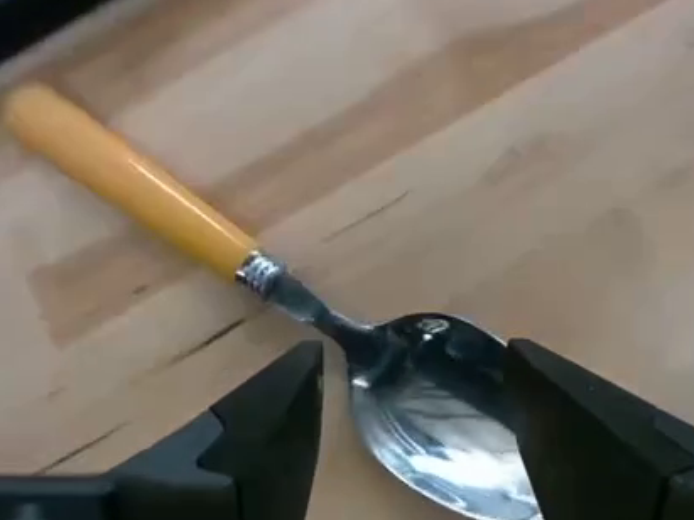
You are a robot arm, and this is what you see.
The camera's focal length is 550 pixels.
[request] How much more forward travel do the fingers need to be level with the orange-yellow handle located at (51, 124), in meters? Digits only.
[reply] 0.062
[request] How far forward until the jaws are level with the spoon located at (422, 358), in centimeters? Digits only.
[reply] 2.0
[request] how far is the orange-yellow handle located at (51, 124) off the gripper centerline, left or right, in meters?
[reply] left: 0.101
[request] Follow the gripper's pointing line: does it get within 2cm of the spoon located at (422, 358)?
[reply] yes
